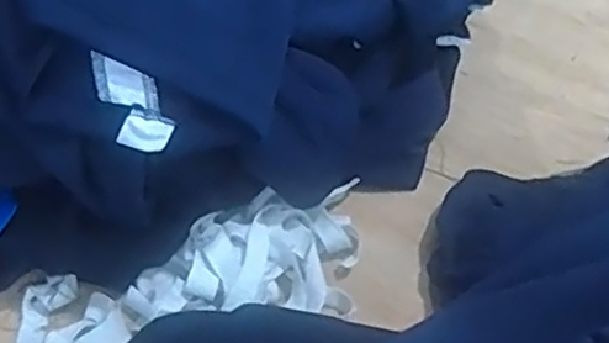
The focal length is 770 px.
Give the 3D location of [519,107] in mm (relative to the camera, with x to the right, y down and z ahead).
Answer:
(197, -59, 737)

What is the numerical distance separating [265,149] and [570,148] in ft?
1.039

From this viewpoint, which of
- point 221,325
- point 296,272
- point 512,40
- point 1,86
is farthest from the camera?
point 512,40

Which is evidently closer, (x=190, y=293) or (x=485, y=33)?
(x=190, y=293)

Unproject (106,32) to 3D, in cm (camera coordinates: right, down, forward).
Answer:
(-12.0, -8.4, 45.5)

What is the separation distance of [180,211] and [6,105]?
6.07 inches

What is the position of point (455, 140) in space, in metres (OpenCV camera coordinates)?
(0.133, -0.028, 0.703)

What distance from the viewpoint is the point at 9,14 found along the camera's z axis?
449mm

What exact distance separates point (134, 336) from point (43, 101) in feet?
0.623

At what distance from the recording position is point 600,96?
0.754 m

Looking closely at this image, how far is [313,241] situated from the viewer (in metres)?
0.610

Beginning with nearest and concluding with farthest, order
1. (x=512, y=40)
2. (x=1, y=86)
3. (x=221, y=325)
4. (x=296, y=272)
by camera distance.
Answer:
(x=1, y=86) < (x=221, y=325) < (x=296, y=272) < (x=512, y=40)

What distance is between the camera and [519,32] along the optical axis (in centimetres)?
79.4

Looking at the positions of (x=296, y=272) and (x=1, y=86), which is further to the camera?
(x=296, y=272)

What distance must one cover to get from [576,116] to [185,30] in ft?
1.378

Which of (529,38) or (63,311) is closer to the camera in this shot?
(63,311)

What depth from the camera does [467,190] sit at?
63.7 cm

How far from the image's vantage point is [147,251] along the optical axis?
571mm

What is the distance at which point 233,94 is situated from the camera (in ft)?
1.599

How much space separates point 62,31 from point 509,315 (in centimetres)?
31.1

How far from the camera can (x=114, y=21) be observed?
456 mm

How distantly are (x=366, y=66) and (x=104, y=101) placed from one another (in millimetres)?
243

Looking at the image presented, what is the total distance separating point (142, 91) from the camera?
468mm
